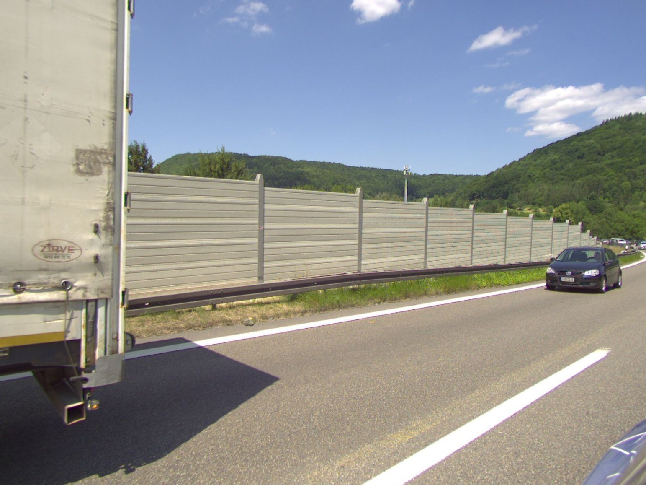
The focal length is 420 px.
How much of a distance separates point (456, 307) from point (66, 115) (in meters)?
9.25

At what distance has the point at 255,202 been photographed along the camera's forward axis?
1079 centimetres

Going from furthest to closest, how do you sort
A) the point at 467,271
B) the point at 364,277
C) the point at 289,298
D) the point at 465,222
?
the point at 465,222 → the point at 467,271 → the point at 364,277 → the point at 289,298

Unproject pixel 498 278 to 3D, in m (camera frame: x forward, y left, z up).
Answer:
(15.70, -6.37, -1.28)

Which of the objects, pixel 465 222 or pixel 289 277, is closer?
pixel 289 277

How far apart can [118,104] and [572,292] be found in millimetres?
14448

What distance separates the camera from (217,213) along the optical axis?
1004cm

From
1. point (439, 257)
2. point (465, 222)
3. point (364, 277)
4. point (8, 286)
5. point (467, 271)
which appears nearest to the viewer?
point (8, 286)

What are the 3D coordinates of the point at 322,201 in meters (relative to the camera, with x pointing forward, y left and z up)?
(12.48, 0.03, 1.19)

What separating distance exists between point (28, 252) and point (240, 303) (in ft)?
20.7

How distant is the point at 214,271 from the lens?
1008 centimetres

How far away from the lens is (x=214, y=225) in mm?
10010

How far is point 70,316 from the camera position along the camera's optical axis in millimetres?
6235

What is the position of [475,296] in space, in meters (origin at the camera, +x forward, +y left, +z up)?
(12.29, -4.35, -1.47)

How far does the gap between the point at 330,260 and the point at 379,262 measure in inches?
94.8

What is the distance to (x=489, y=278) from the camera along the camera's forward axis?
15.3 m

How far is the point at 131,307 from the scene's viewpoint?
685 cm

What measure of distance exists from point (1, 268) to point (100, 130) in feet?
3.09

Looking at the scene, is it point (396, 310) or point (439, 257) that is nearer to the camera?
point (396, 310)

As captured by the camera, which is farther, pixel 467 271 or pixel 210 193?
pixel 467 271

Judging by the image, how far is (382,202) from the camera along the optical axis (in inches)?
571

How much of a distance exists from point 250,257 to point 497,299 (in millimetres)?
6717

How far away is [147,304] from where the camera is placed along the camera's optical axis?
706 centimetres
